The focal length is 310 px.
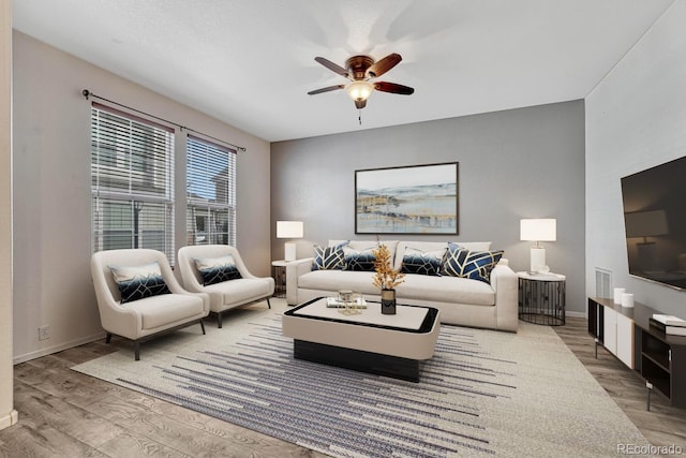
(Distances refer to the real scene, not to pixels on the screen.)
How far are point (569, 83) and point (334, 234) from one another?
12.1 feet

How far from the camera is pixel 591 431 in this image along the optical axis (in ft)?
5.56

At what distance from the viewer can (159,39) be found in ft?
8.63

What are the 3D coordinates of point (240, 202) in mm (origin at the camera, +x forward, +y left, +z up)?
(5047, 1685, 441)

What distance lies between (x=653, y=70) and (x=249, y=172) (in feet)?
16.3

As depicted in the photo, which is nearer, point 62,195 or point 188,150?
point 62,195

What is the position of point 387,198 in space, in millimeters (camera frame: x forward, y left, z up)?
(4918, -714, 482)

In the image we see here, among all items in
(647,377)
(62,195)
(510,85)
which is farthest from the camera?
(510,85)

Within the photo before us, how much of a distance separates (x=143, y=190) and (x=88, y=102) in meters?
0.99

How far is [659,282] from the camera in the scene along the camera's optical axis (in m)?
2.20

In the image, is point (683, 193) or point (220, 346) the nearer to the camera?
point (683, 193)

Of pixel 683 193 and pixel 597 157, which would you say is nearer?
pixel 683 193

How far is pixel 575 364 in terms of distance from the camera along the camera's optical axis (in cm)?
254

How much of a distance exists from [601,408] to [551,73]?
3076 millimetres

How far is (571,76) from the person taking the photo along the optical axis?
10.7ft

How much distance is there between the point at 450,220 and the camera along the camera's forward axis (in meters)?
4.54

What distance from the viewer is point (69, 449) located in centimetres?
158

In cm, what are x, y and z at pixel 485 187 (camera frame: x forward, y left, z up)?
(436, -202, 59)

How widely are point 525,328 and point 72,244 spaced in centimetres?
476

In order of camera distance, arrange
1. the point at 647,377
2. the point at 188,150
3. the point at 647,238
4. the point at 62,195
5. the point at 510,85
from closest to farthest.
the point at 647,377 → the point at 647,238 → the point at 62,195 → the point at 510,85 → the point at 188,150

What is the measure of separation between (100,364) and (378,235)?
371cm

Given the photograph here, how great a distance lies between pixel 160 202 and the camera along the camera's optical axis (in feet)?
12.4

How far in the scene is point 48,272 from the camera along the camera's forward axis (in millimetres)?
2746
